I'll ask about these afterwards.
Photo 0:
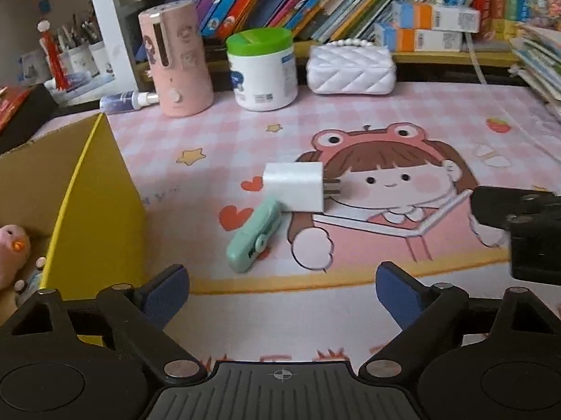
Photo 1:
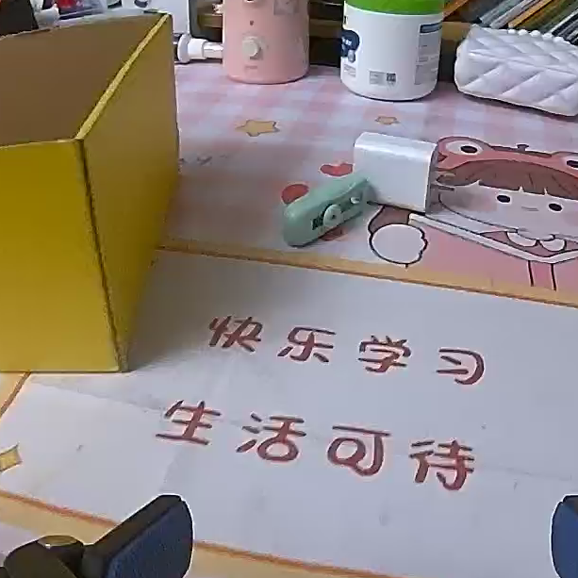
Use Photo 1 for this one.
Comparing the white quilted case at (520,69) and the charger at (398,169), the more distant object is the white quilted case.
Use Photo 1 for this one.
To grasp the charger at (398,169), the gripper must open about 2 inches.
